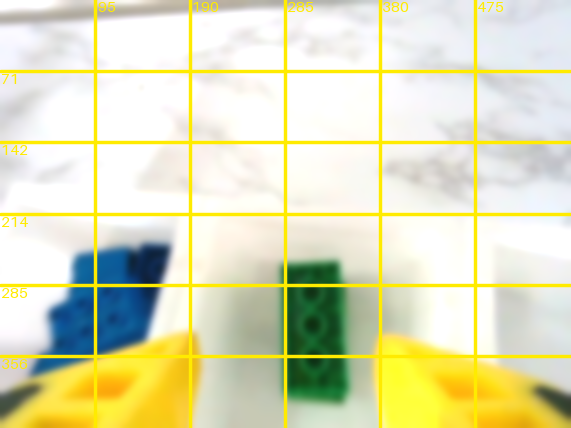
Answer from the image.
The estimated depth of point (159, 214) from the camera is 18.3 centimeters.
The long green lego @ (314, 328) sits 17.5 centimeters from the camera.
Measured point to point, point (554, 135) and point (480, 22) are 11.4 centimeters apart.
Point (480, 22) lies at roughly 28.2 centimeters from the camera.
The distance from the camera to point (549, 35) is 26.7 centimeters.
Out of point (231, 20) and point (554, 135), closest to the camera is point (554, 135).
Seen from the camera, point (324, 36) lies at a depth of 30.5 centimeters.
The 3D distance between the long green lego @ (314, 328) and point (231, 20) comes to 29.7 centimeters.
